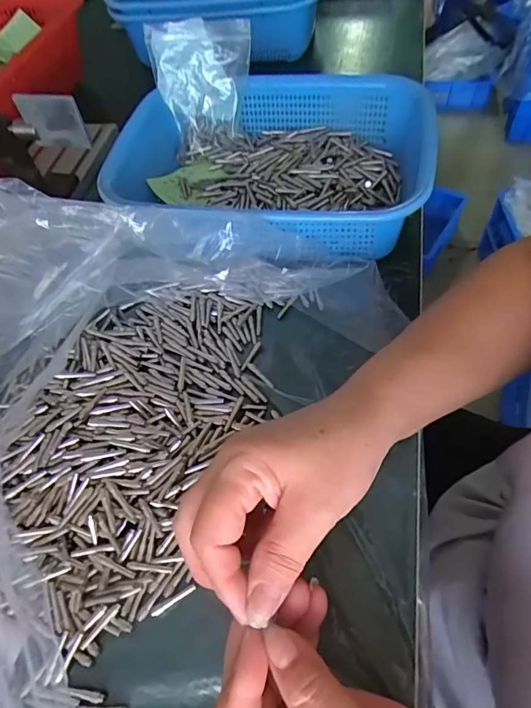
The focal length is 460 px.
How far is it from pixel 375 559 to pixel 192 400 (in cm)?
16.9

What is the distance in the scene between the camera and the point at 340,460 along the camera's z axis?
0.221 metres

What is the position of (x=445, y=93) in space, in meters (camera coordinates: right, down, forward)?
(0.783, -1.138, 2.005)

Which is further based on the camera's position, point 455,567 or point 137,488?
point 455,567

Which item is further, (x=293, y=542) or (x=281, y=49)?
(x=281, y=49)

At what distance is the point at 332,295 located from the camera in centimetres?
38.8

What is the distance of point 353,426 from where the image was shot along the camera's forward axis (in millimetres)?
228

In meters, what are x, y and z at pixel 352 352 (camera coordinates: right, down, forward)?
(0.068, -0.001, 0.364)

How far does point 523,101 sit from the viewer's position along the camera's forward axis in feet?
5.178

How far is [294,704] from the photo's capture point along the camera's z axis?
0.643 ft

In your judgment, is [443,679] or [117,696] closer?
[117,696]

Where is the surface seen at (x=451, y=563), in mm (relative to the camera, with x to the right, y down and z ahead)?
(154, 173, 379)

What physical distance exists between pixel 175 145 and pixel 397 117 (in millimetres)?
241

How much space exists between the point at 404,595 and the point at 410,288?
244 mm

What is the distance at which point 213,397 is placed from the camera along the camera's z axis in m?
0.354

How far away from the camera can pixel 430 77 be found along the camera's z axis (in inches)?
77.45

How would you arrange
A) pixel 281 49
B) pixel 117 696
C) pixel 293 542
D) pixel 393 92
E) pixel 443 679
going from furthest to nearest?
pixel 281 49 → pixel 393 92 → pixel 443 679 → pixel 117 696 → pixel 293 542

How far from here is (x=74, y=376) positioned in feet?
1.166

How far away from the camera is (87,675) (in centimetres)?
26.6

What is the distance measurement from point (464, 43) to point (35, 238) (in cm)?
230.9

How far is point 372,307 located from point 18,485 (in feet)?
0.953

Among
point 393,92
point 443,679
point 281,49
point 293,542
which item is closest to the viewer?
point 293,542

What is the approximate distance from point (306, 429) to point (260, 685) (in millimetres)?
115
